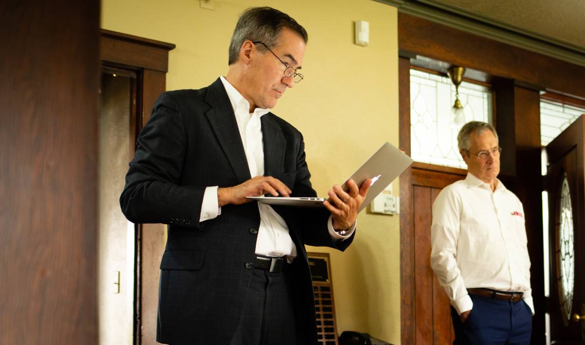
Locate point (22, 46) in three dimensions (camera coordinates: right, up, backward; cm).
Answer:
(-30, 14, -70)

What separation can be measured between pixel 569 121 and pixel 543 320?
1.64 meters

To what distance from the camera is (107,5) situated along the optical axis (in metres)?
2.88

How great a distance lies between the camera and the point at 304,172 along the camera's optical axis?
196 centimetres

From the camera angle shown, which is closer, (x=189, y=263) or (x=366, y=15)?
(x=189, y=263)

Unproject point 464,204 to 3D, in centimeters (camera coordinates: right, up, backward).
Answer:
(85, -16, -311)

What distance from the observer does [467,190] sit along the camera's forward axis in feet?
10.4

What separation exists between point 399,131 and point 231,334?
2447 mm

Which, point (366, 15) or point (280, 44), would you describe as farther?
point (366, 15)

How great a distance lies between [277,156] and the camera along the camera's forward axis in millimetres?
1845

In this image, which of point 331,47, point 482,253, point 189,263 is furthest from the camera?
point 331,47

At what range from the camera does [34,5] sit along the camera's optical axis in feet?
2.31

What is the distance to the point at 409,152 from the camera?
3855 mm

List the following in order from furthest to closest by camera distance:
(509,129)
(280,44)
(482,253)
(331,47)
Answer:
(509,129)
(331,47)
(482,253)
(280,44)

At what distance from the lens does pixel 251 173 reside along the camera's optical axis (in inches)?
70.2

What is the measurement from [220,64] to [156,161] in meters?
1.56

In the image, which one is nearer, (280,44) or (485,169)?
(280,44)

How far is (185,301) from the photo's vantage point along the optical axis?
5.19ft

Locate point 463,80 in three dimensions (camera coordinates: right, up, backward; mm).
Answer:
(1178, 635, -4355)

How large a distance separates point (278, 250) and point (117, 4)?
173 cm

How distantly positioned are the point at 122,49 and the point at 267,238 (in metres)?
1.56

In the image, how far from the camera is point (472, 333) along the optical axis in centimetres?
289

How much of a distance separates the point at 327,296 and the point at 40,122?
8.58 ft
